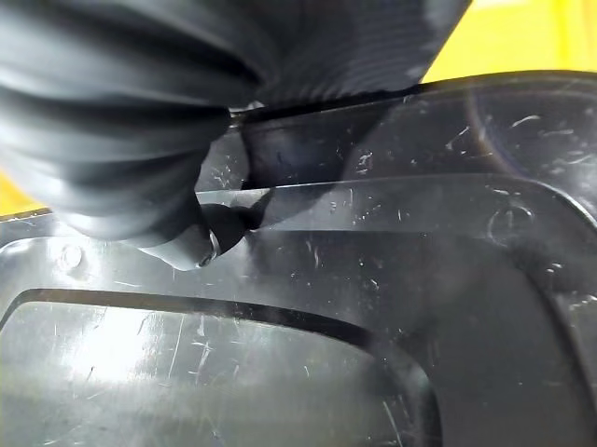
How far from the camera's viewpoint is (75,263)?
157 millimetres

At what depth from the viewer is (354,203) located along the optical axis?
11.3 cm

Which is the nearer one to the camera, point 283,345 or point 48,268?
point 283,345

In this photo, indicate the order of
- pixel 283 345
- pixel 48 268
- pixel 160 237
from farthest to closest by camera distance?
pixel 48 268, pixel 283 345, pixel 160 237

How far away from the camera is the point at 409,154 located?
10.2 centimetres

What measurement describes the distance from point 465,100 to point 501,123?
0.043ft

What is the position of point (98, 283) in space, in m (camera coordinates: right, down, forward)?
(-0.094, 0.023, 0.150)

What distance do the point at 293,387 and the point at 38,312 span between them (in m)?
0.141

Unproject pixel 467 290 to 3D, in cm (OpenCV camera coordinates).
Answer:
(6.5, 1.9, 10.5)

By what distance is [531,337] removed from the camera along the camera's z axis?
0.317 ft

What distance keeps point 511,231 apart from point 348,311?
2.46 inches

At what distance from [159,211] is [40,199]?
2.3 centimetres

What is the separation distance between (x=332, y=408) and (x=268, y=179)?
0.298 feet

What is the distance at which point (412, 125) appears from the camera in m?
0.098

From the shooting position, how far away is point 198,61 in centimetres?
5.3

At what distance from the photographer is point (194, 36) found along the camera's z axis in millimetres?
49

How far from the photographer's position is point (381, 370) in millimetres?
110

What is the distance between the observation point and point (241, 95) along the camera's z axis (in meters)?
0.065

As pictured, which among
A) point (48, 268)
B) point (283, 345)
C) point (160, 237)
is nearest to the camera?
point (160, 237)

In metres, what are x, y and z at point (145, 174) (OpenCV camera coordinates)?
(-0.030, -0.014, 0.064)

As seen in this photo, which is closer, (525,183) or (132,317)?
(525,183)

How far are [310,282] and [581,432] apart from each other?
96 mm
